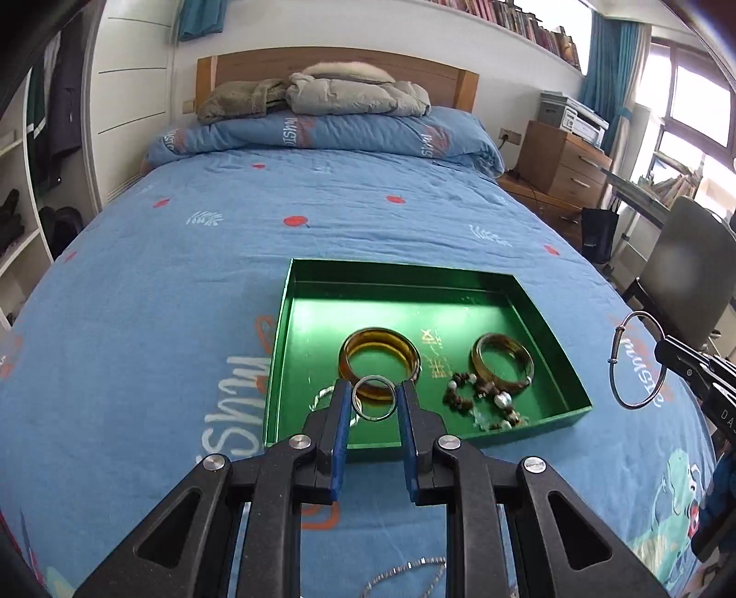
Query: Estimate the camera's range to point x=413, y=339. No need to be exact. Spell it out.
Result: Twenty-nine centimetres.
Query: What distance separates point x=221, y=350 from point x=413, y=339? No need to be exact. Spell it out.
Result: Twenty centimetres.
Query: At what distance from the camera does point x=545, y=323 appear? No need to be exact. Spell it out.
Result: Thirty centimetres.
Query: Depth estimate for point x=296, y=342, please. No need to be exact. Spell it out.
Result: Twenty-seven centimetres.
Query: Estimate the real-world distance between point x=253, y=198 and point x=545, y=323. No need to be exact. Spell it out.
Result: Fifty-seven centimetres.
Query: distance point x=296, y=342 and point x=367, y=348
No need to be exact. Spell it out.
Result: Seven centimetres.
